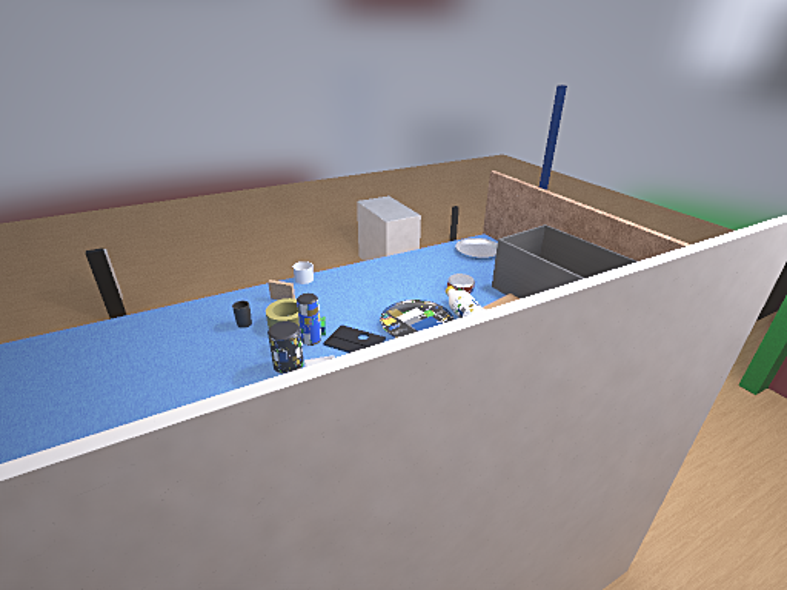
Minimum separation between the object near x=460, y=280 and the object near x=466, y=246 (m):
0.164
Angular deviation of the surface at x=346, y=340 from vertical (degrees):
88
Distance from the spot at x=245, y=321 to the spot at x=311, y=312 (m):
0.231
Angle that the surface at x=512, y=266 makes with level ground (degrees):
90
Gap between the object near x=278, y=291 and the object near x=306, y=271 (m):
0.099
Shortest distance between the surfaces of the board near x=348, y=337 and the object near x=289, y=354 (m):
0.074
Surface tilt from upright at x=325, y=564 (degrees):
0
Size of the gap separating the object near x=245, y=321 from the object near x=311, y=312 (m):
0.164
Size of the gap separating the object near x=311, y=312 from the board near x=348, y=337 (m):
0.013
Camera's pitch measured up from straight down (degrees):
59
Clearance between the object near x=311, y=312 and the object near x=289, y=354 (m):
0.047
